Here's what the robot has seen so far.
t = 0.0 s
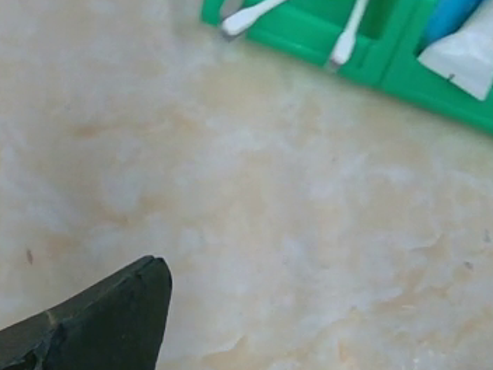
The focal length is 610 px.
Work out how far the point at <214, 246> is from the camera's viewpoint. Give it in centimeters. 38.0
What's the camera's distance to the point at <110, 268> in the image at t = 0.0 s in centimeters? 37.0
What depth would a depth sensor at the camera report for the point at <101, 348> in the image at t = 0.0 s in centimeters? 11.3
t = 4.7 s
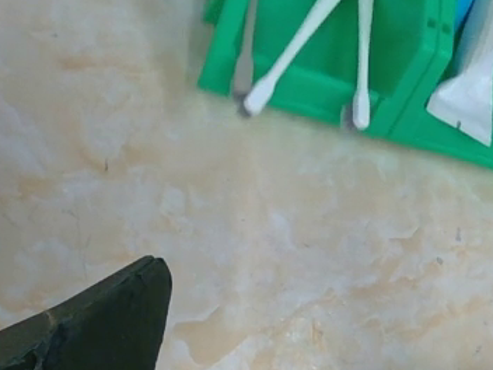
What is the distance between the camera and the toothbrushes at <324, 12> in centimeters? 37.9
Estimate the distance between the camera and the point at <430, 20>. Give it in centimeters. 33.7
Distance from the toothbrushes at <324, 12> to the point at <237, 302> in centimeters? 18.5
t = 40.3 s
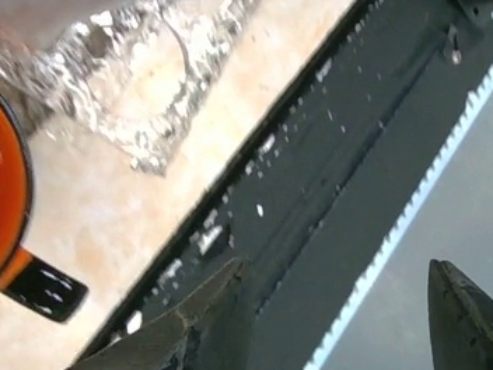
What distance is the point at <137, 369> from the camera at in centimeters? 8.2
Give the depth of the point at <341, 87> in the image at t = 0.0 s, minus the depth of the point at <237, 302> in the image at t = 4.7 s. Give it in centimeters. 6.1
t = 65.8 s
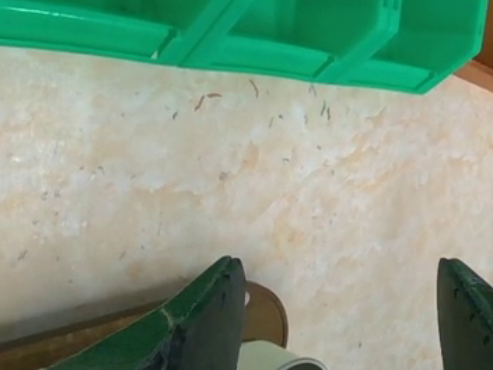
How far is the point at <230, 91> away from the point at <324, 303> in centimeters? 21.2
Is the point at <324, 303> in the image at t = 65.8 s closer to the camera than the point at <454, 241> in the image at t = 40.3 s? no
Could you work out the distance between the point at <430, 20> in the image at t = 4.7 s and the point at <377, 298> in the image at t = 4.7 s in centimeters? 17.5
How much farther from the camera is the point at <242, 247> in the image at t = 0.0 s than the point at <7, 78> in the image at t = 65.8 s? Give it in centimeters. 5.1
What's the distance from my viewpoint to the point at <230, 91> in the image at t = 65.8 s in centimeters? 41.8
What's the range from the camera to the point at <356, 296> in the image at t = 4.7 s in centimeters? 37.9
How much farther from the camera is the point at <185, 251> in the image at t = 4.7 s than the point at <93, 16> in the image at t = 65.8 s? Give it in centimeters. 4.7
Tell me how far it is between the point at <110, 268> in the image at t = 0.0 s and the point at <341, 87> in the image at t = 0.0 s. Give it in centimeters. 19.1
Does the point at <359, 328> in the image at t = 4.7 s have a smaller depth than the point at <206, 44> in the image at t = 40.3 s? no
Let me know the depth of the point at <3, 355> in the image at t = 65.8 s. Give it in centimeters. 33.2
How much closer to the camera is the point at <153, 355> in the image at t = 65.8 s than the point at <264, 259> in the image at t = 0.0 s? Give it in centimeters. 29.2
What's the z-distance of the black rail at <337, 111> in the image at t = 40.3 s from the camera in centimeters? 38.9
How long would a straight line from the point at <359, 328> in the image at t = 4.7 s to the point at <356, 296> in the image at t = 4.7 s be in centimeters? 2.0
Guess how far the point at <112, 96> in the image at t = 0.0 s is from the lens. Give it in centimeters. 39.7
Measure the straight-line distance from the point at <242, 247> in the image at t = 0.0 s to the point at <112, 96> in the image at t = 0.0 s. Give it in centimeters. 12.5
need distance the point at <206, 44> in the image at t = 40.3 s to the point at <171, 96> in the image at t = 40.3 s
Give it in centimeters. 2.3
